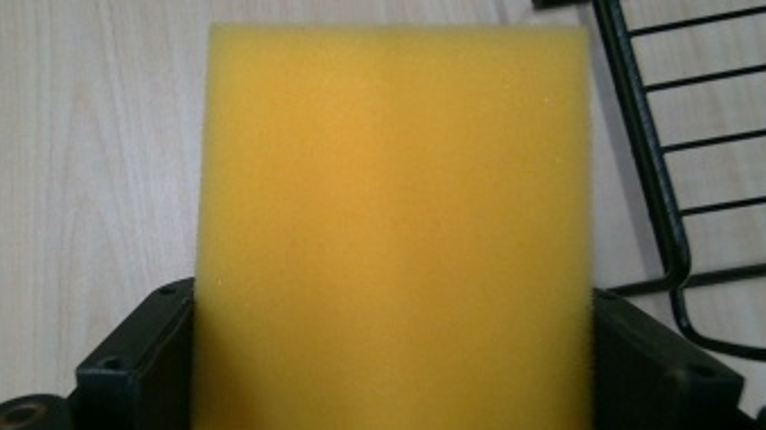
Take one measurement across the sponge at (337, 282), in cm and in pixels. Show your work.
Physical size ~ 6.2 cm
Endpoints: (197, 282), (589, 282)
Apparent size = 589 - 197 = 392 px
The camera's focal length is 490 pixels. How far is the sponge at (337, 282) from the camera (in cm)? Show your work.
Depth = focal length * physical size / apparent size = 490 * 6.2 / 392 = 7.8 cm
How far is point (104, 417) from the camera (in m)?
0.061
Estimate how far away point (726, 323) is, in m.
0.157
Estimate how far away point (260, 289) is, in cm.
7.5
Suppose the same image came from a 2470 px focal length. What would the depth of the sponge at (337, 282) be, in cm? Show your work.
Depth = focal length * physical size / apparent size = 2470 * 6.2 / 392 = 39.1 cm
